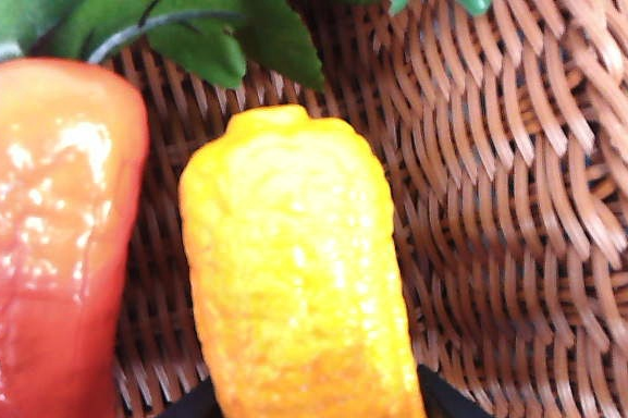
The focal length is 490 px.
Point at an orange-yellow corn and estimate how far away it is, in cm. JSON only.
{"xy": [305, 315], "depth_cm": 8.7}
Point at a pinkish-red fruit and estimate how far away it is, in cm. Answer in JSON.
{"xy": [33, 271], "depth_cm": 10.3}
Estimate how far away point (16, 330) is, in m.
0.103
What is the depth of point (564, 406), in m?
0.120
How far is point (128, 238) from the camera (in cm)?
11.3
